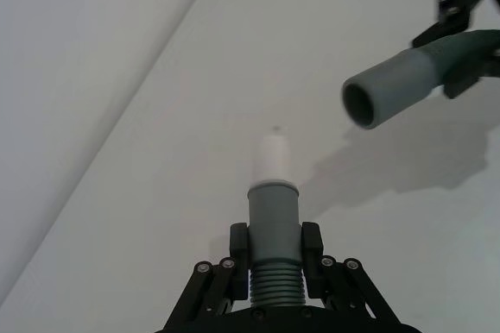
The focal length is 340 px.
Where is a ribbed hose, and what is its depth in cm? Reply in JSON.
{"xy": [275, 281], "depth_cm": 14.4}
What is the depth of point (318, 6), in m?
0.373
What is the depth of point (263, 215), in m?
0.154
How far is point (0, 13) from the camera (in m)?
0.266
